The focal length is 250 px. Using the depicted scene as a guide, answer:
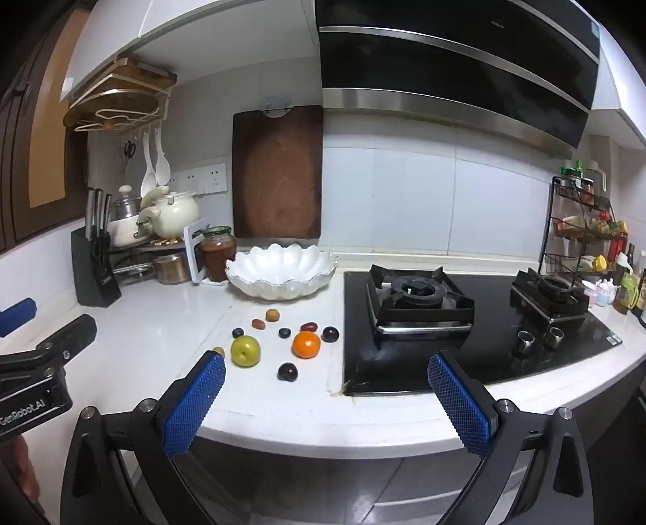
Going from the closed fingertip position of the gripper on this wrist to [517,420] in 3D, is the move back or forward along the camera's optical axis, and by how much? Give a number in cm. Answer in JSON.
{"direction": "back", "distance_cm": 7.8}

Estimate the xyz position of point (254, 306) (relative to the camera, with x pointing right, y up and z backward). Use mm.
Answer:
(-161, -64, -544)

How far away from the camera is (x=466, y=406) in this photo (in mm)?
69

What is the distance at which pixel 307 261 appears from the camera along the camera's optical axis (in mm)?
721

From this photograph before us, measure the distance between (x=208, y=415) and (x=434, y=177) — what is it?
775 millimetres

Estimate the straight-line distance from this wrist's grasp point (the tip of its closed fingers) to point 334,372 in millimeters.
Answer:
252

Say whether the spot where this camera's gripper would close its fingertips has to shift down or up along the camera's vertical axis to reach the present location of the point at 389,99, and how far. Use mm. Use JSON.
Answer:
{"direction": "up", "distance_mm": 473}

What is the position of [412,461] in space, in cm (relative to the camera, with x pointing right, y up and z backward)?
(11.9, -25.5, -26.1)

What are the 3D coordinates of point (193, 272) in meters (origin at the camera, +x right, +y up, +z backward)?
(-0.360, 0.015, -0.606)

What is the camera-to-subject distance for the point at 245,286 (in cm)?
51.7

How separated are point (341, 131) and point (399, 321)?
53.2cm

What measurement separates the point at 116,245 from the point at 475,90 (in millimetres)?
1114

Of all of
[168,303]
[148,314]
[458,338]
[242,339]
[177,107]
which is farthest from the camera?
[177,107]

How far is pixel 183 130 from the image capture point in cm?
62.0

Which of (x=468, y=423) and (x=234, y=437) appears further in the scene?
(x=234, y=437)

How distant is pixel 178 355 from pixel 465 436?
44.4 centimetres

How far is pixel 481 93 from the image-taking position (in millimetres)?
422

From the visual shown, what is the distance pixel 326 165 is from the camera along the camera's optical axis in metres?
0.659

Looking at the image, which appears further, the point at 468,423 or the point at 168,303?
the point at 168,303

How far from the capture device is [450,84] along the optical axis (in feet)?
1.405

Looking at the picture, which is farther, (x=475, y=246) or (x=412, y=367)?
(x=475, y=246)

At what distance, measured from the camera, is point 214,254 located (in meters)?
0.615

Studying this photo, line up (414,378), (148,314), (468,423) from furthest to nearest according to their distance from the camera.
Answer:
(148,314) → (414,378) → (468,423)

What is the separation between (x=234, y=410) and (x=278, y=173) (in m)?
0.596

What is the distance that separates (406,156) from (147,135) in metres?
0.800

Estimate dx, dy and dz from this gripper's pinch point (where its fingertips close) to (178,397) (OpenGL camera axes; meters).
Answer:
(-0.051, -0.004, 0.063)

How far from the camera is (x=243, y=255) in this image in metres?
0.671
